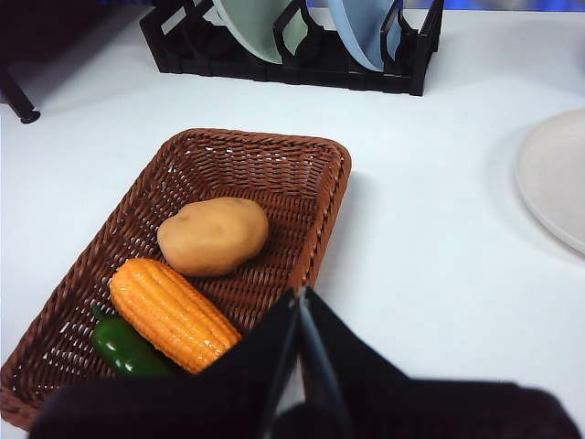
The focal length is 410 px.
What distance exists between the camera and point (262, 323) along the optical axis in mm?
101

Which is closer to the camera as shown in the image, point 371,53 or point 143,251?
point 143,251

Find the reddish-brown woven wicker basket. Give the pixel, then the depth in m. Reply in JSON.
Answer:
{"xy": [322, 196], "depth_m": 0.369}

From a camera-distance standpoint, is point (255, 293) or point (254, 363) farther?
point (255, 293)

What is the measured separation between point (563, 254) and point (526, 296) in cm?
5.7

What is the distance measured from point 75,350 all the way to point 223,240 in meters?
0.136

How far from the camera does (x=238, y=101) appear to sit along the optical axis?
0.579 metres

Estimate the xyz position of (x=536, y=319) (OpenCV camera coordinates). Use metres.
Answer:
(0.185, 0.079, 0.324)

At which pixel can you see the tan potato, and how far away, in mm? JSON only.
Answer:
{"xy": [212, 235], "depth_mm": 328}

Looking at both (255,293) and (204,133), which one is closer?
(255,293)

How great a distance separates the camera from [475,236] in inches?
15.05

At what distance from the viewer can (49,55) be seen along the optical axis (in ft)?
2.467

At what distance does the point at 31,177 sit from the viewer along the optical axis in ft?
1.705

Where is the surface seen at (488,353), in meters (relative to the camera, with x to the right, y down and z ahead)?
(0.142, 0.102, 0.312)

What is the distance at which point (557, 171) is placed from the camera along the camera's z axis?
411 mm

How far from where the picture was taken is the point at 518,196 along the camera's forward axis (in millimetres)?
406

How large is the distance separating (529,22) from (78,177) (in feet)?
2.200

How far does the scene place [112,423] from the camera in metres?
0.053

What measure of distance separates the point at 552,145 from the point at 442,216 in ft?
0.468
